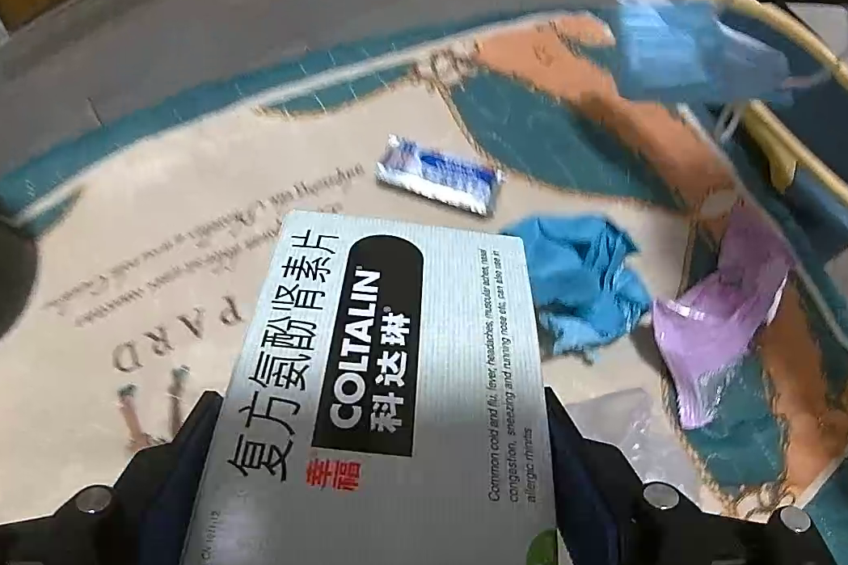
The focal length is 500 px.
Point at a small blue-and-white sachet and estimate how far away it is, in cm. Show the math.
Position in the image: (438, 172)
Edges: (381, 157), (497, 196)
Size in pixels = √((497 − 381)² + (196 − 157)²) = 122 px
Physical size ≈ 5.7 cm
Depth = focal length × physical size / size in pixels = 500 × 5.7 / 122 = 23.4 cm
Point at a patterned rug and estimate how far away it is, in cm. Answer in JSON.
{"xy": [221, 199], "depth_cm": 22.8}
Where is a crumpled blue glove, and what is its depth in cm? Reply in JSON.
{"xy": [587, 273], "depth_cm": 15.9}
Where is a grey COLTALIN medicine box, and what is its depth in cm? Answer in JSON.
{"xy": [369, 555], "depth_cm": 8.0}
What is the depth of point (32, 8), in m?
0.560
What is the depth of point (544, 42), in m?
0.280
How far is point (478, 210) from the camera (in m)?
0.221
